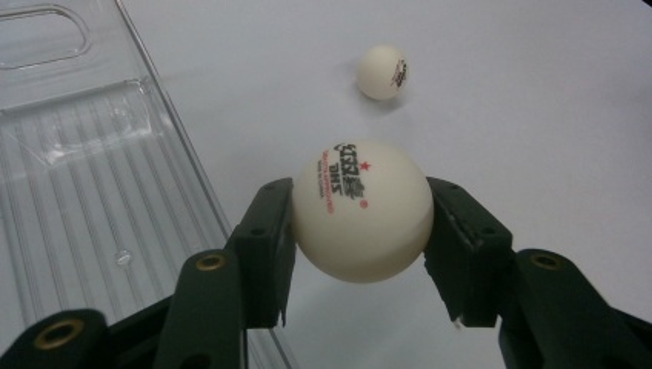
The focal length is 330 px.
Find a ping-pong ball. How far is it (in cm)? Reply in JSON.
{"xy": [363, 209], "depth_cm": 6.8}
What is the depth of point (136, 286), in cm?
17.5
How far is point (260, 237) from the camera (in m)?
0.07
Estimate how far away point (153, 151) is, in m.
0.21
